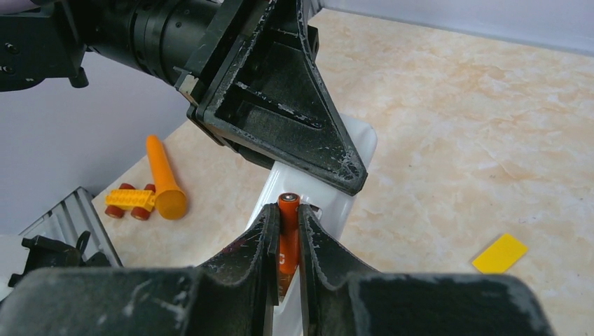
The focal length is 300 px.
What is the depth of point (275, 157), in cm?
15.1
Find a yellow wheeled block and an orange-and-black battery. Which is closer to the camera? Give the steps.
Yellow wheeled block: pixel (130, 200), depth ~ 51.6 cm
Orange-and-black battery: pixel (288, 241), depth ~ 13.6 cm
Compare the depths: 13.6 < 51.6
Answer: orange-and-black battery
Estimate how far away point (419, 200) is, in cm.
39.3
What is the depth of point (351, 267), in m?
0.077
